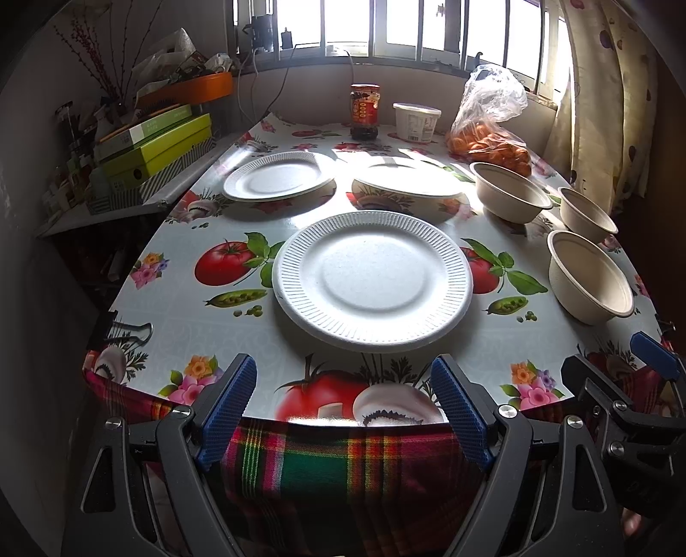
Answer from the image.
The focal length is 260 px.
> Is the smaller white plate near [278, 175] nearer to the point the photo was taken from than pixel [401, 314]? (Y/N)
N
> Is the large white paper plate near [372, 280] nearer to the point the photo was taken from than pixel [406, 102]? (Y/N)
Y
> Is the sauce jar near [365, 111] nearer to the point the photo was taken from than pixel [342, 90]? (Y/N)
Y
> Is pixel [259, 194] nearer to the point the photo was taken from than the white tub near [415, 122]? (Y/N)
Y
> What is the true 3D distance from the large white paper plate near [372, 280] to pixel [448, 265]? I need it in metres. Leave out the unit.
0.074
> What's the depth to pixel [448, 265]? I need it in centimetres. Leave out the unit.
23.0
